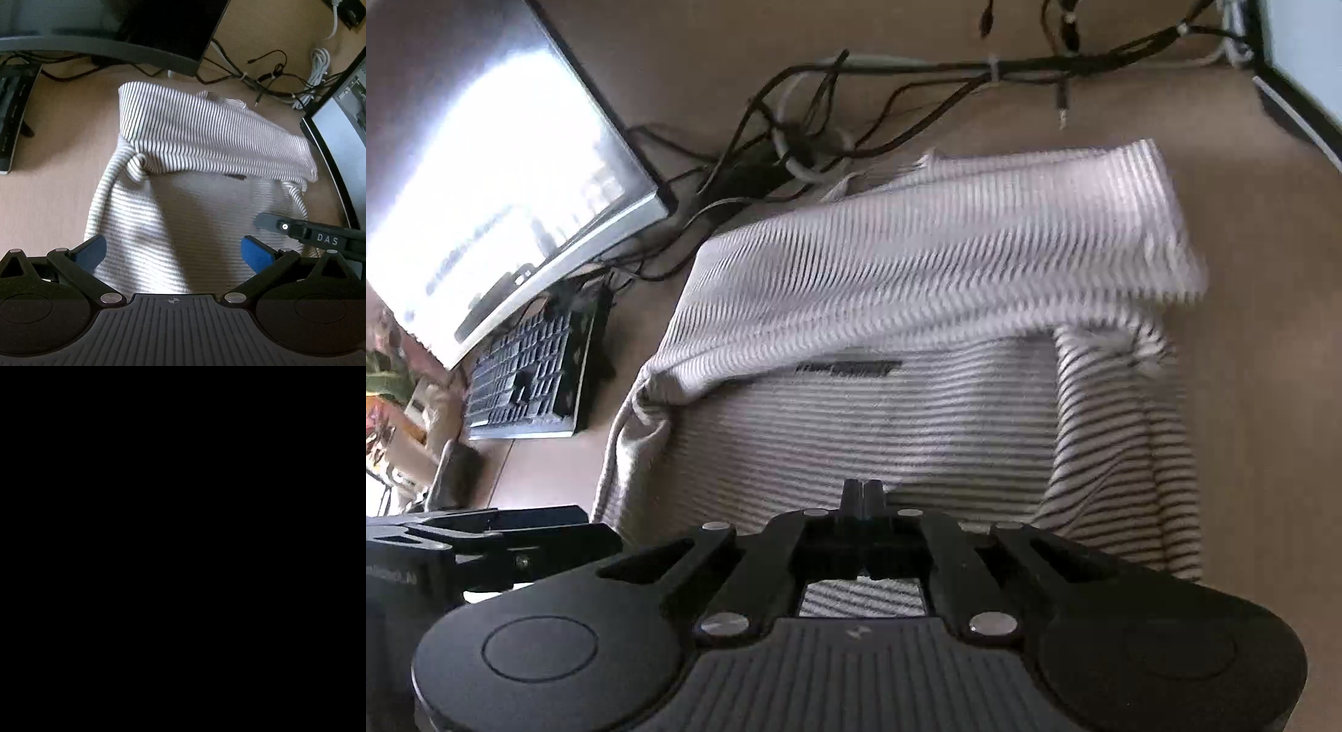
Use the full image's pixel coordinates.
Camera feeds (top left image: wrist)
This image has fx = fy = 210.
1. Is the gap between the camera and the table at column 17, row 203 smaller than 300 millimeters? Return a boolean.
True
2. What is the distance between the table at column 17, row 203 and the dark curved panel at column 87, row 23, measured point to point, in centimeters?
Estimated: 17.8 centimeters.
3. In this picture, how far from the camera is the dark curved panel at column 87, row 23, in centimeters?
The dark curved panel at column 87, row 23 sits about 13.5 centimeters away.
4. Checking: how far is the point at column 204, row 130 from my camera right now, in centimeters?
It's roughly 25.9 centimeters from the lens.
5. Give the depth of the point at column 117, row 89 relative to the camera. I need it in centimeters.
Approximately 27.6 centimeters.
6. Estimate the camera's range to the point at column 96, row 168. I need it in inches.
I'd say 8.0 inches.
